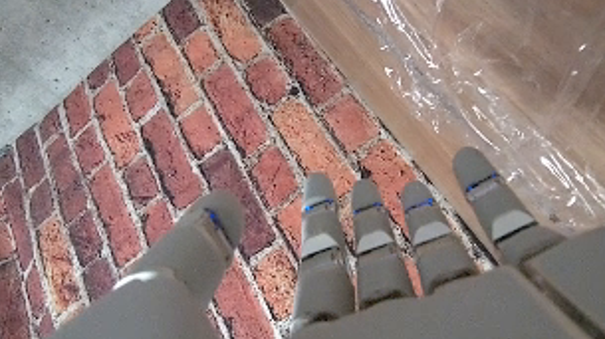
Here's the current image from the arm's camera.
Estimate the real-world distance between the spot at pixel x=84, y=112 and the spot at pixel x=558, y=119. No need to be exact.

35 inches

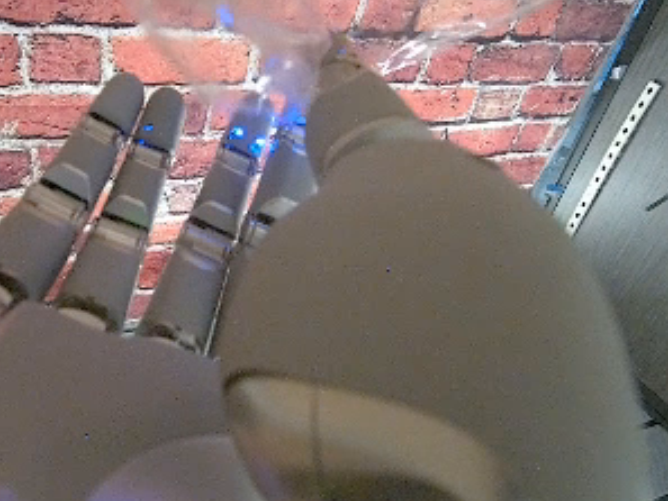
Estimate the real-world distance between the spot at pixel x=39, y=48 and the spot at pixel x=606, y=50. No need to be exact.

38 inches

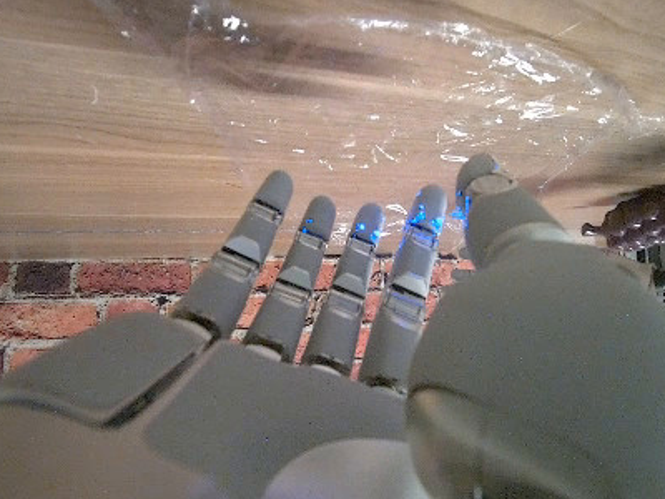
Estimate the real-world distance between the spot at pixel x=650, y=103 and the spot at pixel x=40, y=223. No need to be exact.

22 inches

